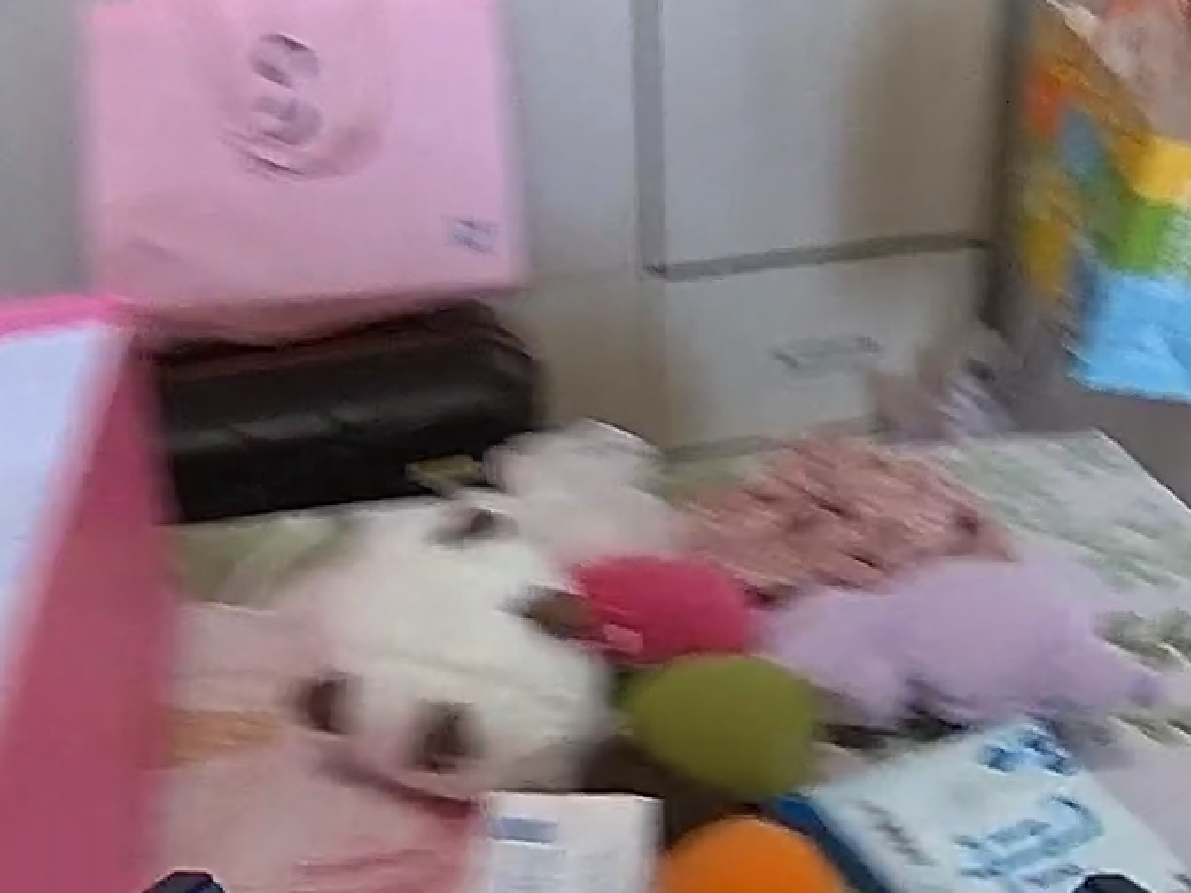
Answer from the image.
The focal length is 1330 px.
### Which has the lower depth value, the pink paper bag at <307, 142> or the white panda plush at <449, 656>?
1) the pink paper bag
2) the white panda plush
2

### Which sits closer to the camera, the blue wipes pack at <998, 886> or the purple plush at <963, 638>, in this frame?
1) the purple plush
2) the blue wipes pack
2

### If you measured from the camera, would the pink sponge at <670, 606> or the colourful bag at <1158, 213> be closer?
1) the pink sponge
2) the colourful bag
1

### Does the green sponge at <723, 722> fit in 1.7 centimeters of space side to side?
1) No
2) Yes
1

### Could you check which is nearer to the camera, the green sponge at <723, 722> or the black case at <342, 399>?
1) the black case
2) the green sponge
2

